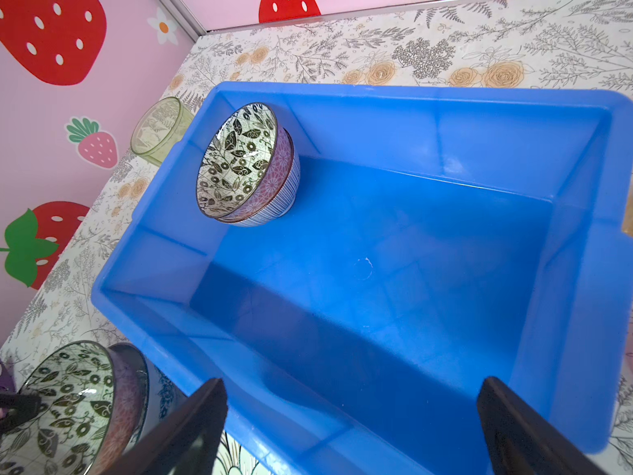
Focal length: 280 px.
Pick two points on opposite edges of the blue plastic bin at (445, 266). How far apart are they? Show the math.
True size ≈ 38.6 cm
Opposite edges: (95, 281), (632, 293)
Size in the image = sqrt((632 - 95)^2 + (293 - 281)^2) = 537 px
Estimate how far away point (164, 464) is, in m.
0.066
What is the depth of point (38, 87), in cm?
47.3
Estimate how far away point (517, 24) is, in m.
0.311
